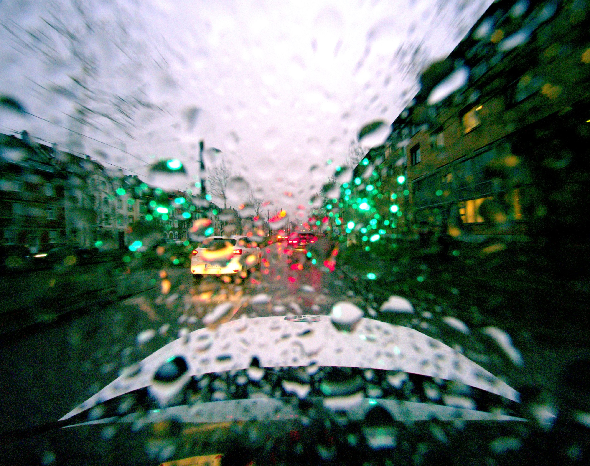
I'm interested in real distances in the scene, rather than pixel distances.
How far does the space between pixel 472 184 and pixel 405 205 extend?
10.4 metres

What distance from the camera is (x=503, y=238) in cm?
1383

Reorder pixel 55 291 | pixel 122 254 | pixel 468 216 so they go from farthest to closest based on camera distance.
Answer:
1. pixel 122 254
2. pixel 468 216
3. pixel 55 291

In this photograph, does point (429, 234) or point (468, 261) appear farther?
point (429, 234)

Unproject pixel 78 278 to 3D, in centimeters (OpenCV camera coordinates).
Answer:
(-548, 114, 548)

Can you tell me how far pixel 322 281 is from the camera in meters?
11.3

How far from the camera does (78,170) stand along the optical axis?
575 centimetres

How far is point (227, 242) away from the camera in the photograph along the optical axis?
6752 millimetres

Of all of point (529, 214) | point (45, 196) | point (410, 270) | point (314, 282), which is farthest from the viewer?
point (45, 196)

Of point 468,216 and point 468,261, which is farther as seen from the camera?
point 468,216

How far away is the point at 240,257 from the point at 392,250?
10.5m

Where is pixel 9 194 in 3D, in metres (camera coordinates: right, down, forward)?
(-37.45, -4.69, 28.55)

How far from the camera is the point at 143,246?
36.1 meters

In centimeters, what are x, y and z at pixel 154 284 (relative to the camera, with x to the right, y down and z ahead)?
(-457, 165, 699)

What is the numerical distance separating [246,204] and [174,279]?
2448 centimetres

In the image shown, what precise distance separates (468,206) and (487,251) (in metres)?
7.76

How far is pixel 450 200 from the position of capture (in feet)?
61.0

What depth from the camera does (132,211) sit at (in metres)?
49.5

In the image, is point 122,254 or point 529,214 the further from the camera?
point 122,254

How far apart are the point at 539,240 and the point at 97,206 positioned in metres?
58.5

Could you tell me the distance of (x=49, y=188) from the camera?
33226 mm

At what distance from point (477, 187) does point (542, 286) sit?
14204mm

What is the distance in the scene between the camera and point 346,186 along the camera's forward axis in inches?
593
